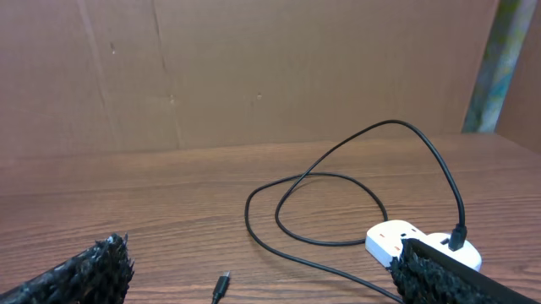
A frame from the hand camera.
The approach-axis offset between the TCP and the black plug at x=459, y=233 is 12.6 cm.
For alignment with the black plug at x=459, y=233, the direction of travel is right.
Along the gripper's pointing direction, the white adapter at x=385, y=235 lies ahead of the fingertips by 18.3 cm.
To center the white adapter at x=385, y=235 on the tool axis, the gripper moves 13.9 cm right and 15.5 cm down.
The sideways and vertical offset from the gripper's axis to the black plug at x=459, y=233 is 17.6 cm right and 10.3 cm down.
